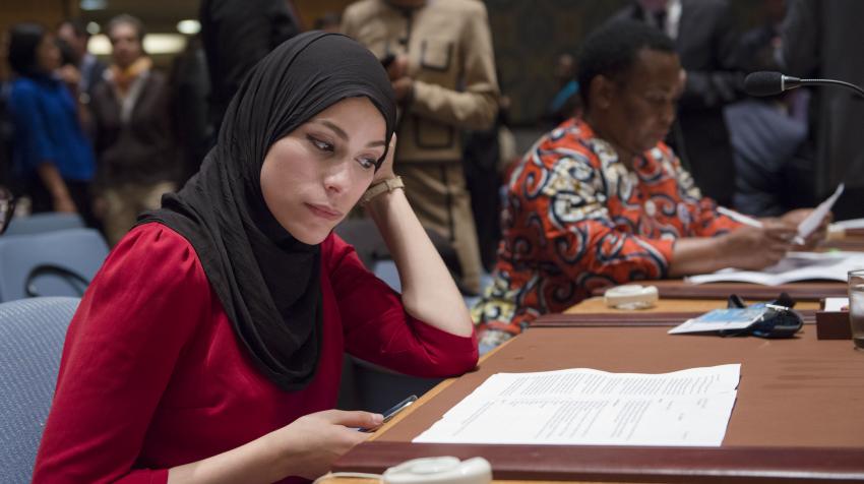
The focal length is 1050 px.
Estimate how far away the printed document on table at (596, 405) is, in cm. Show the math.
Edges: (452, 407), (734, 407)
True span ~ 29.6 cm
Apparent span = 734 - 452 = 282 px
Distance from the camera = focal length * true span / apparent span = 1050 * 29.6 / 282 = 110.2 cm
